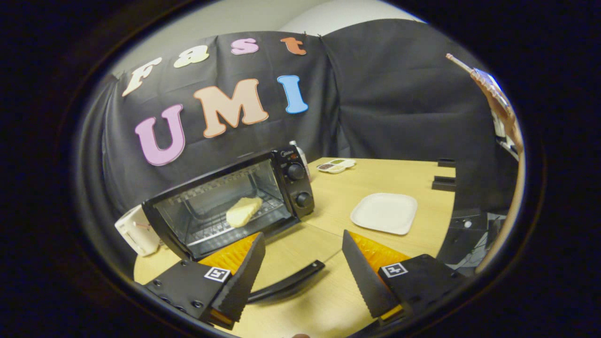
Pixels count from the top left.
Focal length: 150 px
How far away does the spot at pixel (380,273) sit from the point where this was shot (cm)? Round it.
About 6 centimetres from the camera.
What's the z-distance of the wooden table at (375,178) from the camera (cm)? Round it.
I'd say 47 centimetres.
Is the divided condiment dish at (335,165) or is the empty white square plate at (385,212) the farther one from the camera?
The divided condiment dish, it's more distant.
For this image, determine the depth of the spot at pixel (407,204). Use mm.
Looks like 279 millimetres.
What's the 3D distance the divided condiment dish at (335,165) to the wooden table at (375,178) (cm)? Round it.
Approximately 23 centimetres.
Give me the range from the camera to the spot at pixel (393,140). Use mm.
Maybe 826 millimetres.
